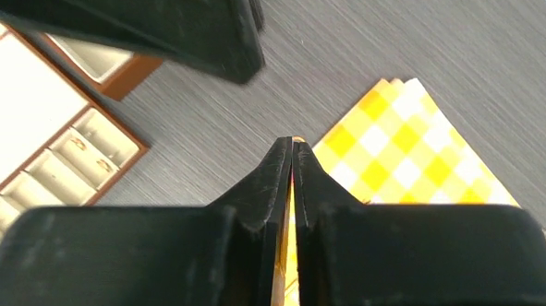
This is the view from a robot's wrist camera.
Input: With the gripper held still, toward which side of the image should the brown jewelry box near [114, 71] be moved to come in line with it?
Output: right
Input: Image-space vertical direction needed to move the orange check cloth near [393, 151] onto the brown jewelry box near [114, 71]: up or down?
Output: up
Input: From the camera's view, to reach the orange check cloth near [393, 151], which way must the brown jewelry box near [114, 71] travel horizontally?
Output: right
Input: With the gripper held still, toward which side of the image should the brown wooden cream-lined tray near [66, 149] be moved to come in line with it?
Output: right
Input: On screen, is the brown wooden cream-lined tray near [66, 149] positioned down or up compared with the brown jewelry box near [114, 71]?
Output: down
